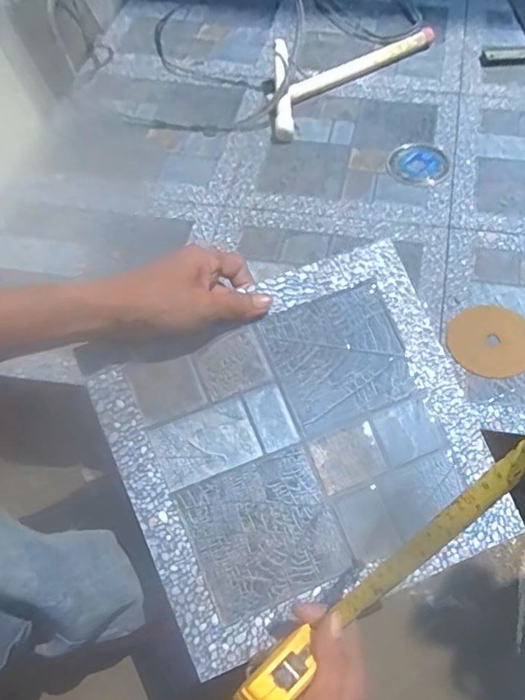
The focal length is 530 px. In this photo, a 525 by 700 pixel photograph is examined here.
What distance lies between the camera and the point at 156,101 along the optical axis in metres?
0.955

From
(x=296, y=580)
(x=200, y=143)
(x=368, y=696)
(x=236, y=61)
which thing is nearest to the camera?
(x=296, y=580)

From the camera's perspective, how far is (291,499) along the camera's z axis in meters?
0.435

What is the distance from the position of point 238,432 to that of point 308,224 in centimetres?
36.8

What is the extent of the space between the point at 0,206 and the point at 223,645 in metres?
0.670

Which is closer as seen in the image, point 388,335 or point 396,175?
point 388,335

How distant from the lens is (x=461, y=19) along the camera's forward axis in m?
0.990

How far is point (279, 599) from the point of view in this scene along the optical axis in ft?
1.337

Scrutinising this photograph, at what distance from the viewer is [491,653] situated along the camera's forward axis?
53.3 cm

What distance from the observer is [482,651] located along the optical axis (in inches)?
21.18

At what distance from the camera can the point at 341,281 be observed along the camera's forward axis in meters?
0.500

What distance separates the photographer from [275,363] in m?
0.477

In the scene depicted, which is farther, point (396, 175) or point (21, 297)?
point (396, 175)

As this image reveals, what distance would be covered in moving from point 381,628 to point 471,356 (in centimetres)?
34.5

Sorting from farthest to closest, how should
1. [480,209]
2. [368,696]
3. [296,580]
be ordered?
[480,209] > [368,696] > [296,580]

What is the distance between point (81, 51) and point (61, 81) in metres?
0.087

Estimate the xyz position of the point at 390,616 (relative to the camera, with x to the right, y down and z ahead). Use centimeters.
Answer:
(15.7, 32.9, 58.4)

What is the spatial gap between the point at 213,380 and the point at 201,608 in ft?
0.626

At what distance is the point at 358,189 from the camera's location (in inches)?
29.92

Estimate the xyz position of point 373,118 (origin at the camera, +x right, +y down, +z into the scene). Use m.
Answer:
(0.179, -0.331, 0.854)

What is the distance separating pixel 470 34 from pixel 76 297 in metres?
0.860

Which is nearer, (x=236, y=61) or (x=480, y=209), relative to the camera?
(x=480, y=209)

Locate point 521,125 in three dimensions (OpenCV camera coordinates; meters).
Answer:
(0.391, -0.322, 0.800)
